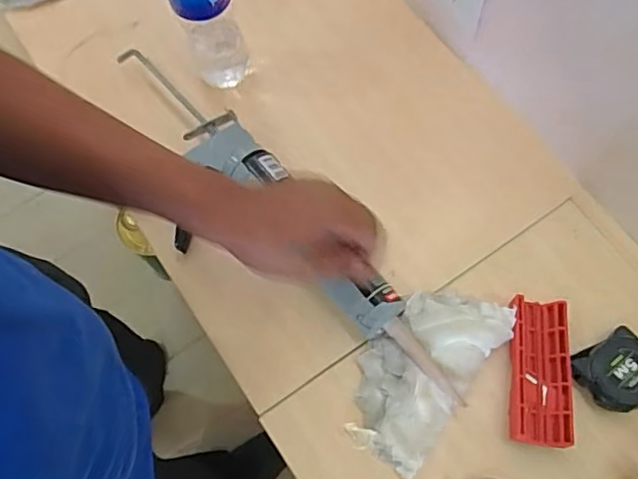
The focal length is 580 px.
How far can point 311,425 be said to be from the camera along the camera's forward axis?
539 mm

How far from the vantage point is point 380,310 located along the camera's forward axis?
1.718 ft

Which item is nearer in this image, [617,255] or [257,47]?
[617,255]

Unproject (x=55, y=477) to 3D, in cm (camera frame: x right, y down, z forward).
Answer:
(-14.0, 12.7, 30.9)

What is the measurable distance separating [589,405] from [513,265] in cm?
15.7

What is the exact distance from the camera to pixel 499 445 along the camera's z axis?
52.8cm

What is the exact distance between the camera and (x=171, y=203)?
1.395 feet

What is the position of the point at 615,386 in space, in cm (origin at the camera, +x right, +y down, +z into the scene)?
(27.0, 13.3, 50.2)

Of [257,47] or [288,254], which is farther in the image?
[257,47]

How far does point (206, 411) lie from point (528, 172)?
37.43 inches

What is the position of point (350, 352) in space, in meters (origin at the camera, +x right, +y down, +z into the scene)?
(0.032, 0.112, 0.562)

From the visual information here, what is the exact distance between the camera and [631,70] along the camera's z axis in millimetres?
485

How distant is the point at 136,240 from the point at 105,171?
924mm

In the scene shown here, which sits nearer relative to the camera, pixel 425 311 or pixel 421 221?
pixel 425 311

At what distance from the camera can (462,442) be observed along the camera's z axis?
1.737 ft

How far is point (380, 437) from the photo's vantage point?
1.709ft

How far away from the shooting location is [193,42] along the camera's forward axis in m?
0.675

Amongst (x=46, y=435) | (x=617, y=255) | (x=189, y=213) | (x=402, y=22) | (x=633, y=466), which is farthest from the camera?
(x=402, y=22)

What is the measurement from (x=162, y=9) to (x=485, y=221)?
0.458 metres

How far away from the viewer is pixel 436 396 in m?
0.522

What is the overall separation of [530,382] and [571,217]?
0.189 metres

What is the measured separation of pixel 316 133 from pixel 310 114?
2.5 centimetres

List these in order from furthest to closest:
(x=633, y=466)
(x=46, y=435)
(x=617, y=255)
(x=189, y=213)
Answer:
1. (x=617, y=255)
2. (x=633, y=466)
3. (x=189, y=213)
4. (x=46, y=435)
